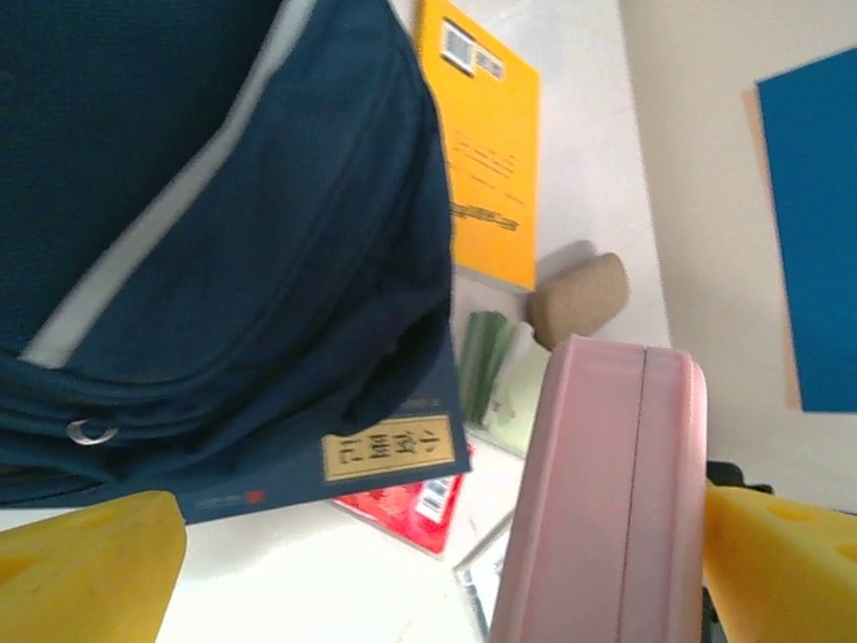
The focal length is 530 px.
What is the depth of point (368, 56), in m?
0.251
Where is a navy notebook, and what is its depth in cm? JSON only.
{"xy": [808, 103], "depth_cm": 61.4}
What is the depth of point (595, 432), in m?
0.091
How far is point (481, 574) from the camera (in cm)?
39.0
